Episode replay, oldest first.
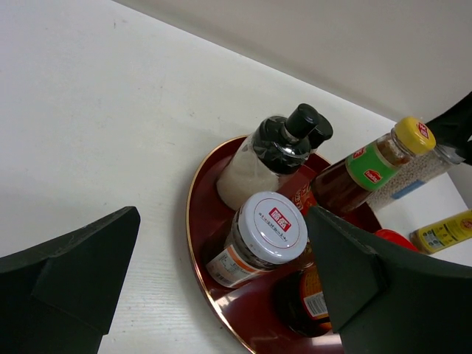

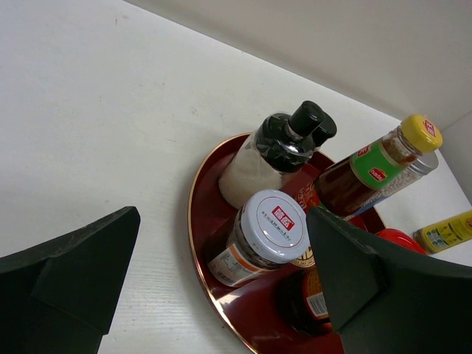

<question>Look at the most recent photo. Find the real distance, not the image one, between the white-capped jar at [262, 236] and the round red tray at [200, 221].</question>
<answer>Approximately 11.0 cm.</answer>
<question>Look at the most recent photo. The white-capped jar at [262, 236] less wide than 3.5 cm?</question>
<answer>Nope.</answer>
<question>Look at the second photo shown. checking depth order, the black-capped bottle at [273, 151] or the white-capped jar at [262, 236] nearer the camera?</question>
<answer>The white-capped jar.</answer>
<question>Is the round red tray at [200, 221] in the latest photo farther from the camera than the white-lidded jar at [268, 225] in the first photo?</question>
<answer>Yep.</answer>
